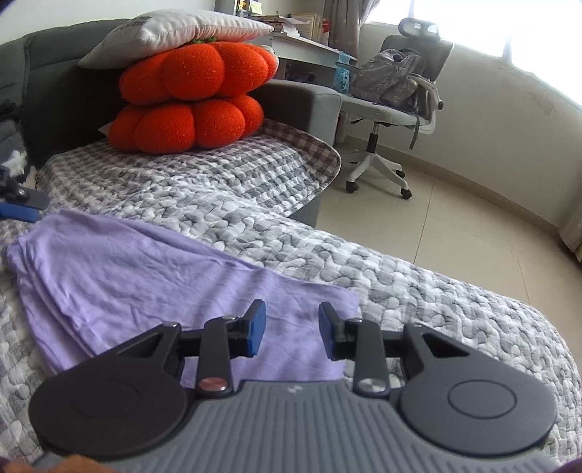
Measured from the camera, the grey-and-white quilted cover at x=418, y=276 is 10 inches away.
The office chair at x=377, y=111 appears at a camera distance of 43 inches.
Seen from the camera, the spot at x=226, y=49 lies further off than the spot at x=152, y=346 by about 14 inches.
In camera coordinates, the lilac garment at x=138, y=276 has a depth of 8 inches.
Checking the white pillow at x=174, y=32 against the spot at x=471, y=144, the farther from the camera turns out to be the spot at x=471, y=144.
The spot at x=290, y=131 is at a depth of 25 inches.
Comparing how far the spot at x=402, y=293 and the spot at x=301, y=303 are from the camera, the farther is the spot at x=402, y=293.
